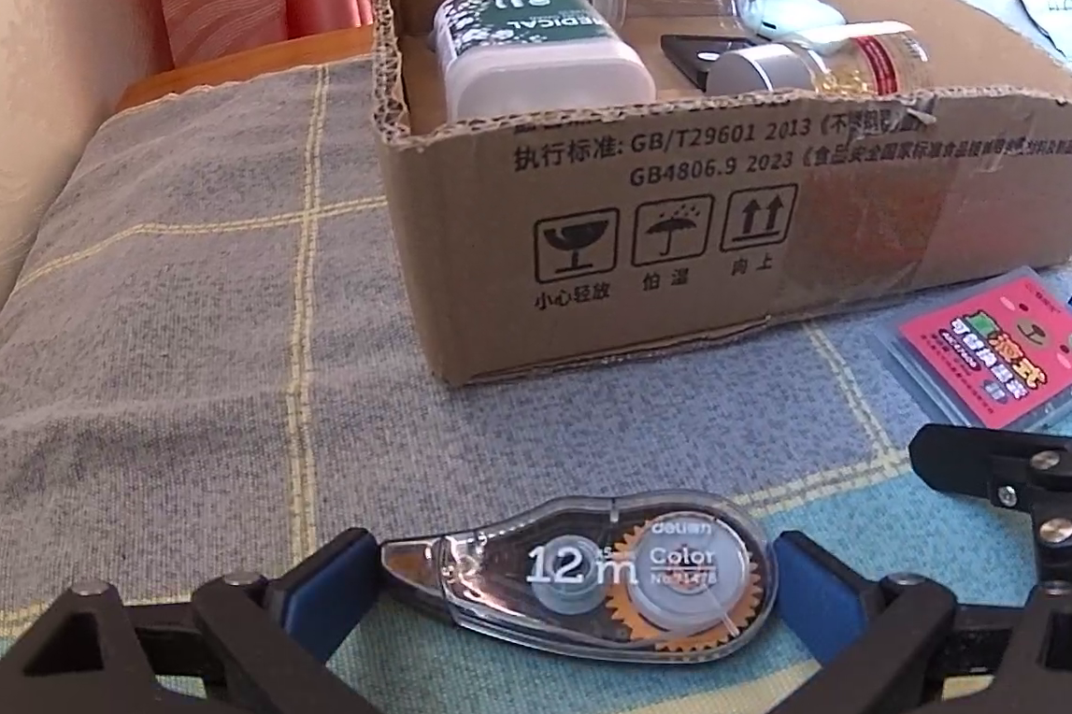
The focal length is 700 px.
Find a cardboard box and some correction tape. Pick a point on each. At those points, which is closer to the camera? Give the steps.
Cardboard box: at (555, 238), depth ≈ 15.7 cm
Correction tape: at (643, 576), depth ≈ 13.5 cm
Compare the depths: 13.5 < 15.7
Answer: correction tape
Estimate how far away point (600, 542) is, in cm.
13.9
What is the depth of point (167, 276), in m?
0.212
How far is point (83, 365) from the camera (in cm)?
18.1
